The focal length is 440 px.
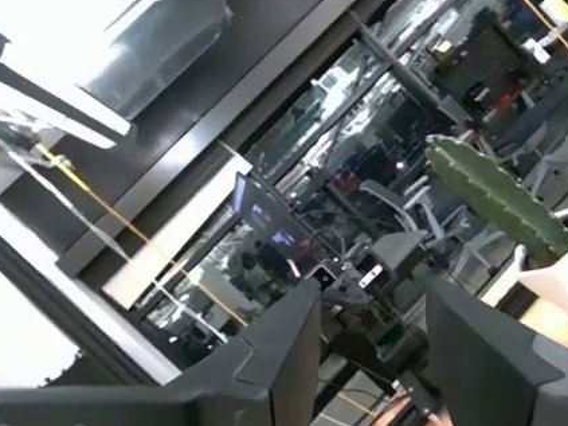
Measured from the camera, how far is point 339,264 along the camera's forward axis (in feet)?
2.25

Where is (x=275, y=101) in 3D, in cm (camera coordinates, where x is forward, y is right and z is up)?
(387.5, -5.8, 97.8)

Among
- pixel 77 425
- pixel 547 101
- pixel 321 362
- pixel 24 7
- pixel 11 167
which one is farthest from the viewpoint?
pixel 547 101

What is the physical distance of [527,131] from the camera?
3.43m

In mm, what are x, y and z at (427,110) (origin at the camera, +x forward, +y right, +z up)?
(3690, 1257, 892)

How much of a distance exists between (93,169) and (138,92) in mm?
744

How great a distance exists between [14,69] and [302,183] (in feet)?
7.77

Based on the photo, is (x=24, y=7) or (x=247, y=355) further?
(x=24, y=7)

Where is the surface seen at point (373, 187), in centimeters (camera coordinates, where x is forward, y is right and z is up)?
(358.3, 75.8, 21.3)

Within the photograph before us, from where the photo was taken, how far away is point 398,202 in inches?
136.74

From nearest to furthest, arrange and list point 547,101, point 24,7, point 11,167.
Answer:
point 24,7
point 11,167
point 547,101

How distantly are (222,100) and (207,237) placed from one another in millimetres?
1189

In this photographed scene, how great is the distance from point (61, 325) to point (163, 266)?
125.55 inches

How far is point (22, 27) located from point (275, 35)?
1871 mm

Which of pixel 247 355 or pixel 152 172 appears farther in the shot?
pixel 152 172

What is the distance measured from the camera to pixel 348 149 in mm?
3805

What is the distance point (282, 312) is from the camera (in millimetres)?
84

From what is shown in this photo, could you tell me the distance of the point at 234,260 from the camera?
390.7cm

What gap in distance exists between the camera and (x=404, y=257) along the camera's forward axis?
122.3cm

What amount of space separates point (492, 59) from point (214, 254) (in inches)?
105.34

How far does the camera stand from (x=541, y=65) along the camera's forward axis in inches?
91.09

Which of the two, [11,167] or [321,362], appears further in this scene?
[11,167]

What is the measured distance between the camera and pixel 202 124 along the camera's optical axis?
3.75 m
